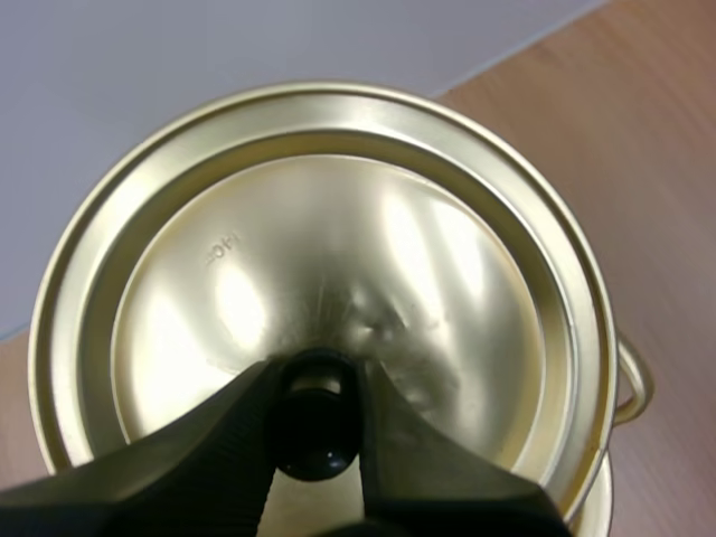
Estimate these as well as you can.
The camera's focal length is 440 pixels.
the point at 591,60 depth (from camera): 32 cm.
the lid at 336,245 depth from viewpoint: 15 cm.
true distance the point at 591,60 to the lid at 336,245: 28 cm.
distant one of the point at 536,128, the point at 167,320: The point at 536,128.
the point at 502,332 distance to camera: 15 cm.
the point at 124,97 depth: 40 cm.
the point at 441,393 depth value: 15 cm.
